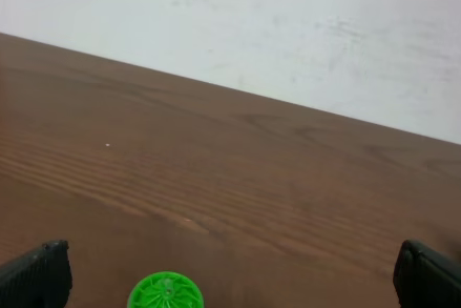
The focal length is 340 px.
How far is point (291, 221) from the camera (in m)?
0.359
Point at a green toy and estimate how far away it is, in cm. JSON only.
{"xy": [166, 304], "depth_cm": 22.7}
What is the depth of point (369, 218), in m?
0.389
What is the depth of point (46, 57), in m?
0.586
